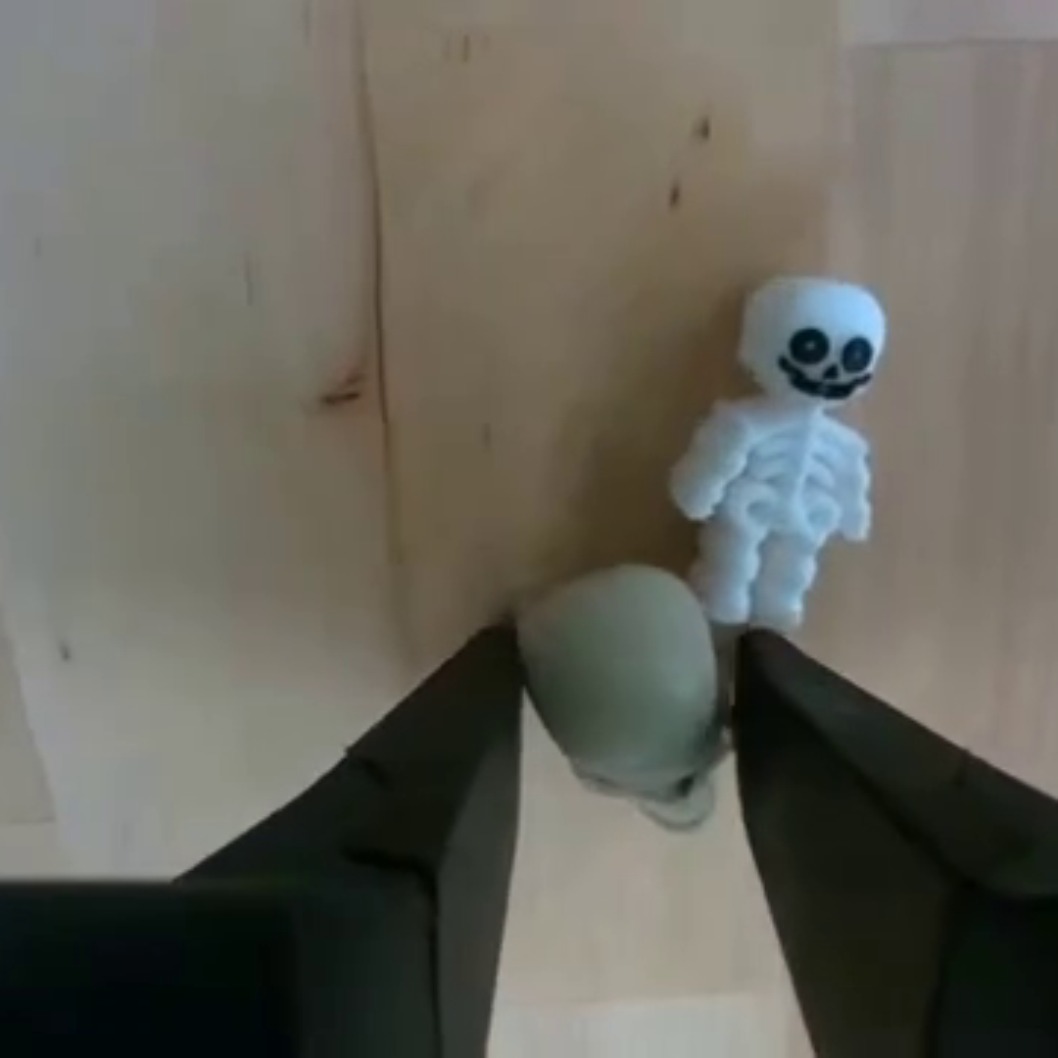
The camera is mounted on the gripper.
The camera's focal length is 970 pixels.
Query: If the photo were rotated 180 degrees, would the white skeleton be to the right or left of the beige-grey skull? Return JSON.
Result: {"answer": "left"}
Query: Seen from the camera, is the motion left or right when the hand shifts sideways from where the white skeleton is to where the beige-grey skull is? Return JSON.
Result: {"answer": "left"}
